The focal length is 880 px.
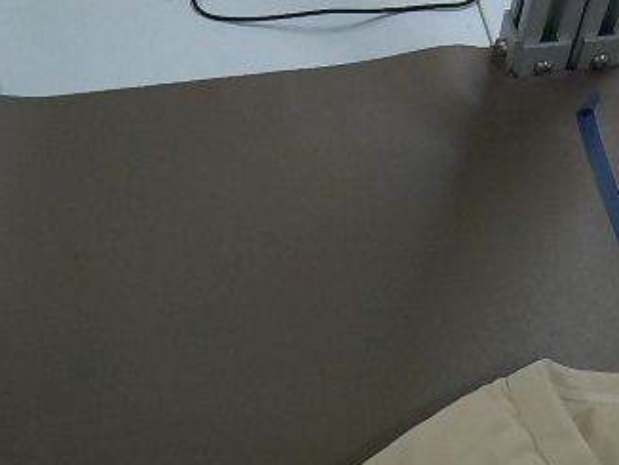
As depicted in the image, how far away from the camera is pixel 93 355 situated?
0.412 metres

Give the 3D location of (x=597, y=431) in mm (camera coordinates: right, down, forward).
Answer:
(127, 88, 384)

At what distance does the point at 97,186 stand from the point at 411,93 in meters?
0.183

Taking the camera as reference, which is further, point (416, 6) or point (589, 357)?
point (416, 6)

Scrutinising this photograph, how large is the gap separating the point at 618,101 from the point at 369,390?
22.9 cm

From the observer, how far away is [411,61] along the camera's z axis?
524 mm

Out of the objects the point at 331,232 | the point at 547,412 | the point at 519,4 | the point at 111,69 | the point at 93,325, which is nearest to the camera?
the point at 547,412

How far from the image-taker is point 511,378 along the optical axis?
0.396 m

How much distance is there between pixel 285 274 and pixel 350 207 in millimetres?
53

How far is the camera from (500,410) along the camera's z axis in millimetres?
388

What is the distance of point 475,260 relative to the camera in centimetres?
44.1

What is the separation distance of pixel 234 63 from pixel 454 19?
176 mm

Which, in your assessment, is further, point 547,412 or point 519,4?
point 519,4

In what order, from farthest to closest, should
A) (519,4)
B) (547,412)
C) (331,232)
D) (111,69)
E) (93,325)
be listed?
1. (111,69)
2. (519,4)
3. (331,232)
4. (93,325)
5. (547,412)

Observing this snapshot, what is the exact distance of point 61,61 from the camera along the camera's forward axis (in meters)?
0.686

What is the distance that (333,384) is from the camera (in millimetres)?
401

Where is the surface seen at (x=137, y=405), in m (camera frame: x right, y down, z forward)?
(-0.079, 0.079, 0.396)

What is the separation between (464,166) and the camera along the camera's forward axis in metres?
0.477

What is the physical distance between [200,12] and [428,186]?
32.6 centimetres

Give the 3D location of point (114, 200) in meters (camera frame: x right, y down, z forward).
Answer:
(-0.104, -0.017, 0.469)

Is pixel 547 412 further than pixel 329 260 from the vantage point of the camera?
No

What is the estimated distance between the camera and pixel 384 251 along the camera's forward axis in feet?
1.460

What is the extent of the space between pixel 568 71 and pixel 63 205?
293mm
